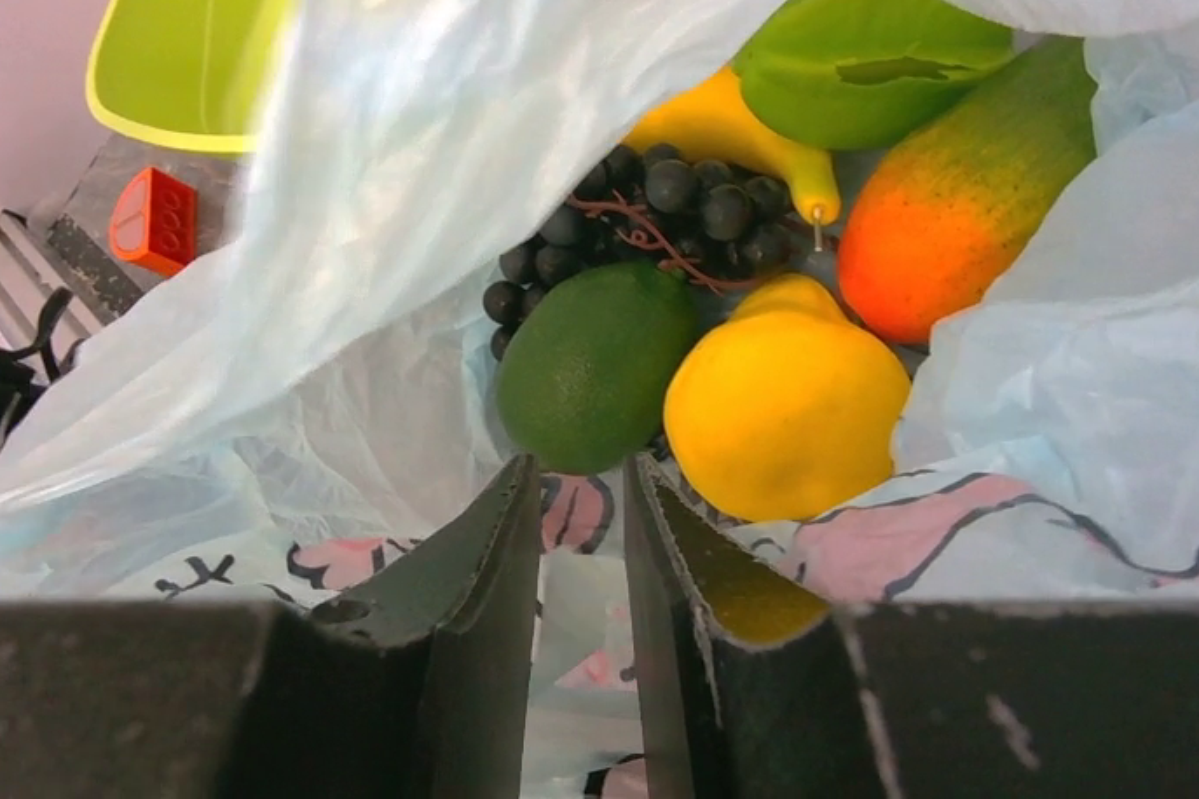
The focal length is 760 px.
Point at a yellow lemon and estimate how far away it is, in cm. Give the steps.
Position in the image: (789, 389)
Endpoints: (704, 498), (868, 334)
Size in the image = sqrt((868 - 704)^2 + (498 - 334)^2) = 232 px
True size: about 7.2 cm
Distance = focal length * true size / size in the image = 760 * 7.2 / 232 = 23.6 cm
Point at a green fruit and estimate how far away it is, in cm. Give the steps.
Position in the image: (604, 341)
Endpoints: (548, 470), (635, 262)
Size in the image = sqrt((635 - 548)^2 + (470 - 262)^2) = 225 px
True size: about 7.9 cm
Distance = focal length * true size / size in the image = 760 * 7.9 / 225 = 26.7 cm
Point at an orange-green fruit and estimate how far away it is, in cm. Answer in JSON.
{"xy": [959, 196], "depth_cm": 22.0}
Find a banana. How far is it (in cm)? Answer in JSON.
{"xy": [707, 122], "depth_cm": 27.8}
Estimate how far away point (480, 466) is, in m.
0.328
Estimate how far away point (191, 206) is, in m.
0.485
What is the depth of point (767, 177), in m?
0.272
